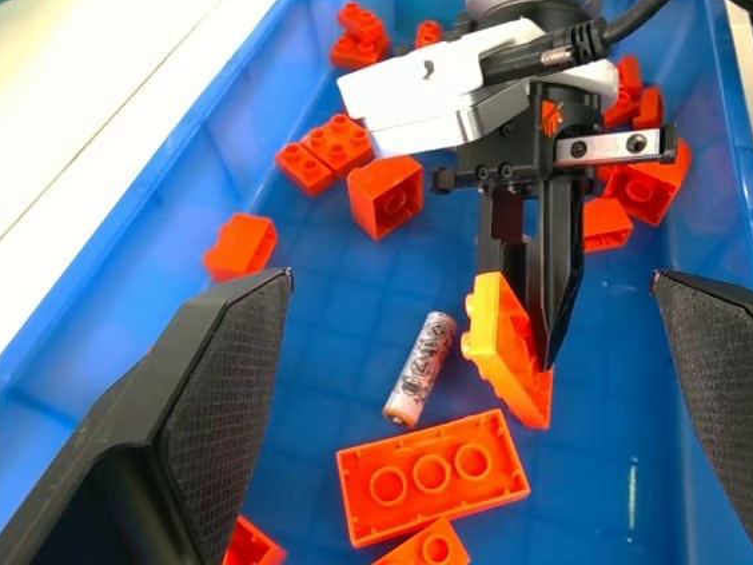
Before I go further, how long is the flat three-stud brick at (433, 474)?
about 5.7 cm

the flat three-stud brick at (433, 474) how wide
about 2.7 cm

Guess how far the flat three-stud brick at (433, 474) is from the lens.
about 16.7 cm

